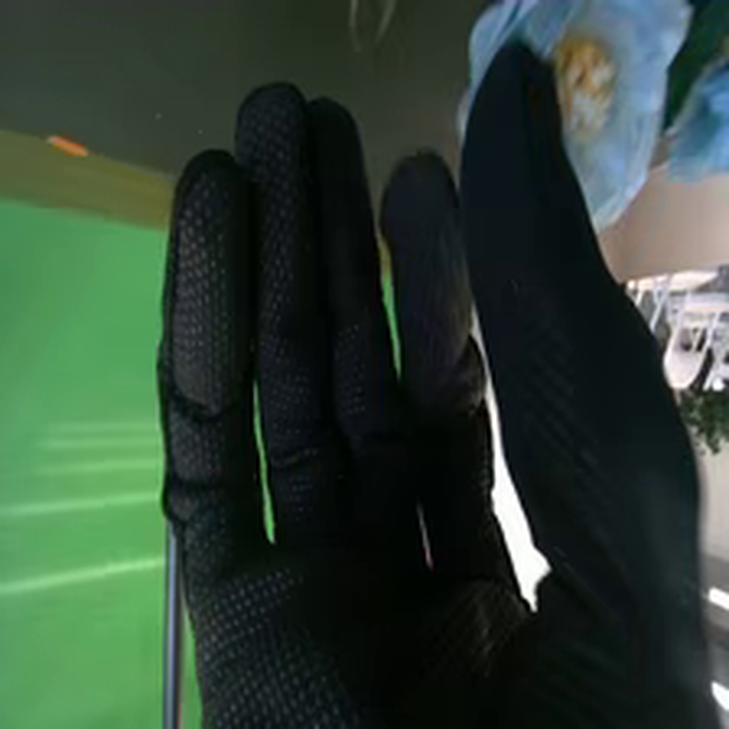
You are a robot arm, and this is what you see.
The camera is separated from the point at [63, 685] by 101.5 centimetres.
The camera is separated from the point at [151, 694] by 114.2 centimetres.
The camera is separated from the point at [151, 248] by 109.6 centimetres.
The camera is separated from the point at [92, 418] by 104.3 centimetres.
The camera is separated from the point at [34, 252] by 96.5 centimetres.
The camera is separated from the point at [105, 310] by 105.1 centimetres.
